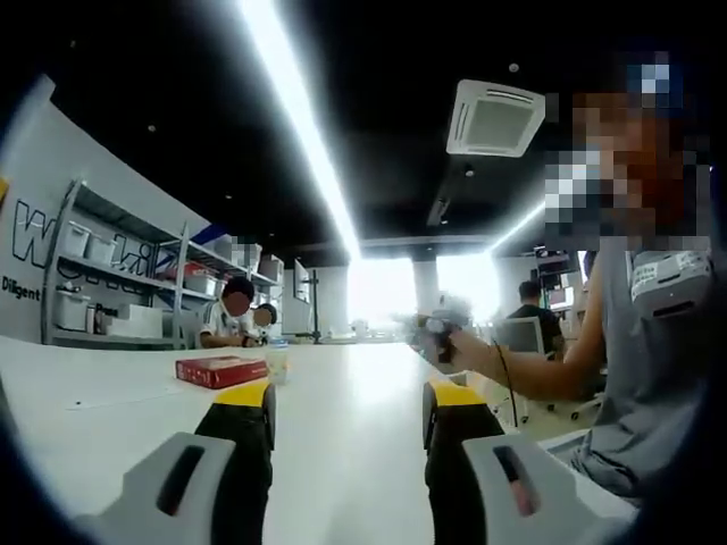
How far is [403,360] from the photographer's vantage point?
101.7 cm

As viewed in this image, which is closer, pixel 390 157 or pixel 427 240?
pixel 390 157

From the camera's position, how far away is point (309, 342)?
2.364 metres

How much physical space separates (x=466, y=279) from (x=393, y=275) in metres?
1.594

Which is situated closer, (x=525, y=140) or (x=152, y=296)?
(x=525, y=140)

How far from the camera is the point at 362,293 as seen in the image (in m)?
5.027

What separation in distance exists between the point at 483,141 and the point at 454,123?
1.356ft

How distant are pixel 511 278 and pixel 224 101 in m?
5.819

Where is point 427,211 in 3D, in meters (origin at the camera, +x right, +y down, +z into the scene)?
(1.166, -1.083, 3.854)

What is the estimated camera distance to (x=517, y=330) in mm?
1449

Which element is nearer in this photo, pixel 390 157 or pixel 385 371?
pixel 385 371

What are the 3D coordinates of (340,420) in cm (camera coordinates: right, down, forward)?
(-3.0, 23.4, 33.6)

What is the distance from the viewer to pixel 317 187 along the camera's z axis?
317.1 cm

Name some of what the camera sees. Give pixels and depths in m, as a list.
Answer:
- white table (341, 453): 0.225 m

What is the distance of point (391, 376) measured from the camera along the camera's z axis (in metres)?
0.688

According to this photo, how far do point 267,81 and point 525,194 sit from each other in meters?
3.785

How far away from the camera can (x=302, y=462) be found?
199 millimetres

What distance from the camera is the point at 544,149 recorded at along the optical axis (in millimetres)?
1966
